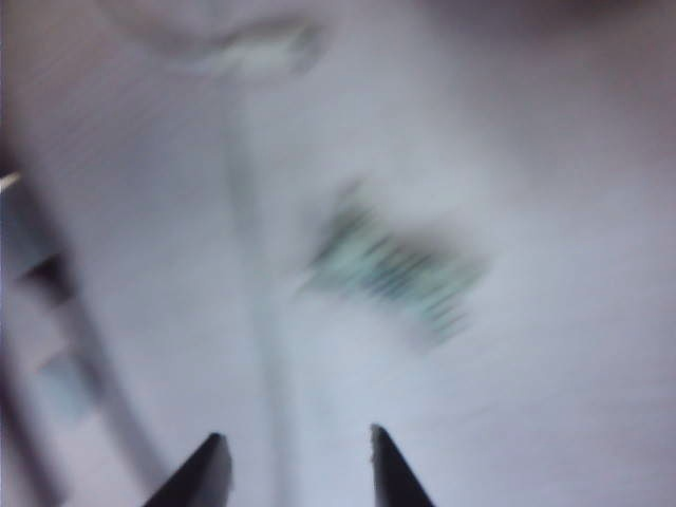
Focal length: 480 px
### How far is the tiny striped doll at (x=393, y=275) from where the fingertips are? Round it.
That's about 9 cm.

